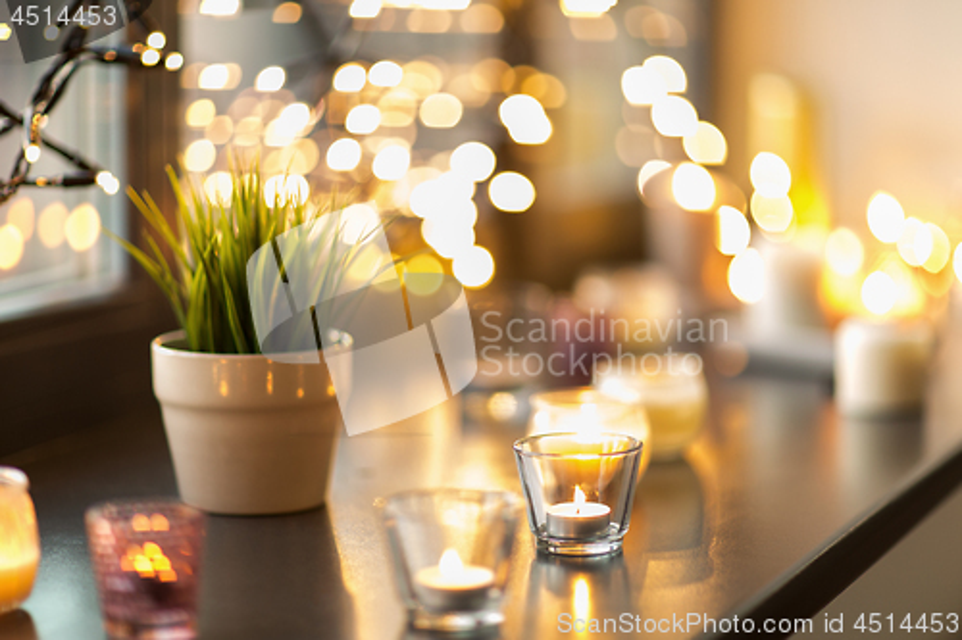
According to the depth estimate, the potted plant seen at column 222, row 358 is 0.866 m from the camera.
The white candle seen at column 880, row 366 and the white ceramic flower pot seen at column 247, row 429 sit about 0.512 m from each other.
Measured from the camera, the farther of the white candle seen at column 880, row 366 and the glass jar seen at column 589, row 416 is the white candle.
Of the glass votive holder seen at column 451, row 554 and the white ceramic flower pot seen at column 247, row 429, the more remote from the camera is the white ceramic flower pot.
